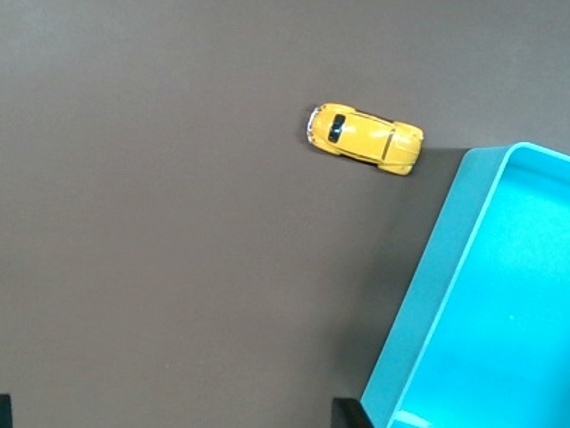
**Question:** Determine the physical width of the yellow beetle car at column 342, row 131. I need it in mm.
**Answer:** 43 mm

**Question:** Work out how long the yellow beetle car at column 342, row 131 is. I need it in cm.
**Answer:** 10.8 cm

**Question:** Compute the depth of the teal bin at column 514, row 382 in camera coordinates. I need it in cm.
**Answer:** 56.8 cm

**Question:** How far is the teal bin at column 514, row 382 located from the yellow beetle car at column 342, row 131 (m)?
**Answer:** 0.327 m

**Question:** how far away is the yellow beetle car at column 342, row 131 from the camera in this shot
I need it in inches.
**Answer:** 19.9 in

